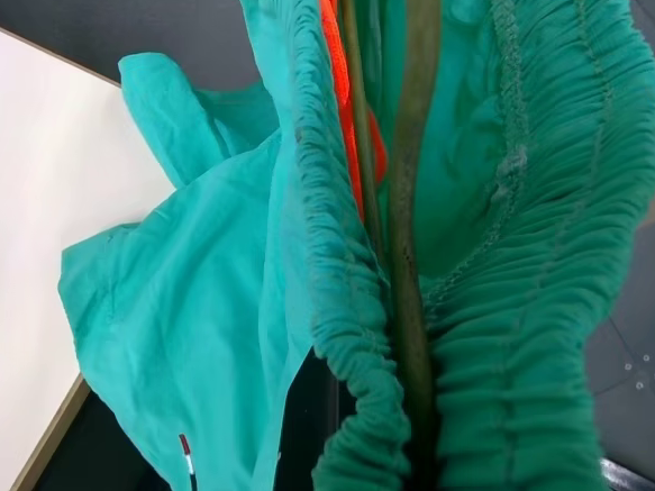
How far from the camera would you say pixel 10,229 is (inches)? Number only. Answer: 11.7
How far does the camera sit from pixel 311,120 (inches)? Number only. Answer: 3.0
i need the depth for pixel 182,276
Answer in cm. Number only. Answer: 24.5
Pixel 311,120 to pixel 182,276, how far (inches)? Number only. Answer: 7.4
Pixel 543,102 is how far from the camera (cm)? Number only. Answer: 10.2
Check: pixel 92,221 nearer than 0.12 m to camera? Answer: no
